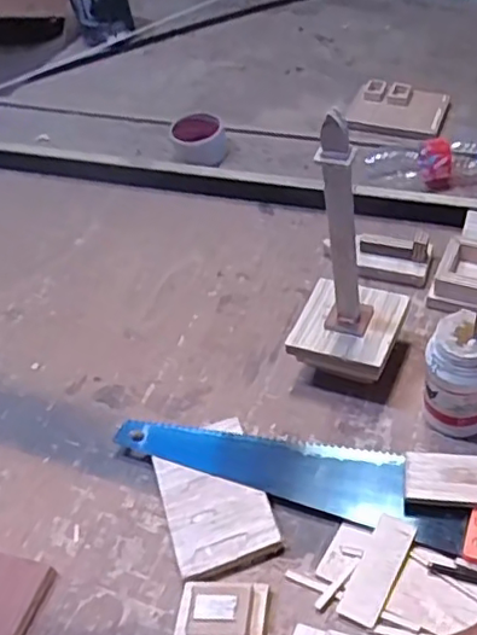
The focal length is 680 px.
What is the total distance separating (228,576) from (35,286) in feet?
1.735

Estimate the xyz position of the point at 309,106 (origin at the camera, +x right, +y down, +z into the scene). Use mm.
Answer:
(137, -384, 1253)

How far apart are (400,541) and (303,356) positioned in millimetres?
230

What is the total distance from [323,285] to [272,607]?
1.210 feet

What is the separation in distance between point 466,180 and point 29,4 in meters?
1.357

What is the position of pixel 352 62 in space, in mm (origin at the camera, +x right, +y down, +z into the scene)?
(229, -499, 1331)

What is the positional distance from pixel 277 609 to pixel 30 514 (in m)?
0.291

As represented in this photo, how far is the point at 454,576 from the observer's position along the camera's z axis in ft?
2.033

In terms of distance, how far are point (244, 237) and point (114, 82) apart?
1.664 ft

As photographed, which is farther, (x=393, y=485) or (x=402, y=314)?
(x=402, y=314)

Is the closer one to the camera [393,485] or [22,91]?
[393,485]

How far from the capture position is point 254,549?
0.670 m

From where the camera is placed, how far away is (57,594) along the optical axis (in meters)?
0.697

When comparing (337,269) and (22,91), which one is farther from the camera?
(22,91)

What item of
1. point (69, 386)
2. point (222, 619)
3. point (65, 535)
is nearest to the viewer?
point (222, 619)

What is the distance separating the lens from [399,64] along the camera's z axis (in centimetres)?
131.5

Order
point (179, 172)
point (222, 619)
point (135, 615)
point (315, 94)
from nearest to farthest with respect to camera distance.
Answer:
point (222, 619)
point (135, 615)
point (179, 172)
point (315, 94)

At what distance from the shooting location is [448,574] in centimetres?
62.3

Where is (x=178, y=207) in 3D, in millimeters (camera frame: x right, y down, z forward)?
(-84, -167, 1077)

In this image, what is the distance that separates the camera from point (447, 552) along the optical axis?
0.633 meters

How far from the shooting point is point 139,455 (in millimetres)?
785

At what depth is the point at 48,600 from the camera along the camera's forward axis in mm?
695

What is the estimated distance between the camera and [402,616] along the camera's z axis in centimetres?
61.2
